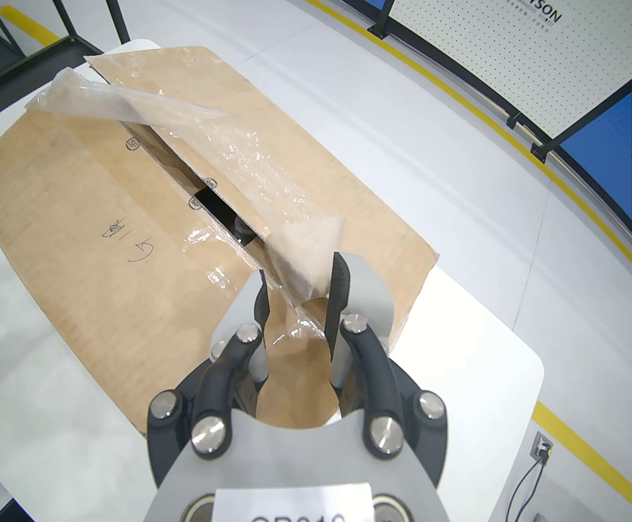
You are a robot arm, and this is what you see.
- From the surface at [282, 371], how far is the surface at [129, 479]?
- The distance separating the surface at [282, 371] and the surface at [129, 479] is roughly 27.2 cm.
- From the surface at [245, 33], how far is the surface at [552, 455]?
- The distance separating the surface at [245, 33] and the surface at [552, 455] is roughly 269.9 cm.
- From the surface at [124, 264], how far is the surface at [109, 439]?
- The distance separating the surface at [124, 264] and the surface at [109, 439] is roughly 23.8 cm.
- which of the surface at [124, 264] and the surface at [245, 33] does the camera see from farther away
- Looking at the surface at [124, 264] and the surface at [245, 33], the one further back is the surface at [245, 33].
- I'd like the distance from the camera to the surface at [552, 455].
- The surface at [552, 455] is at a depth of 92.3 cm.
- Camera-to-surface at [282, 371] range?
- The z-distance from the camera to the surface at [282, 371] is 13.2 cm.
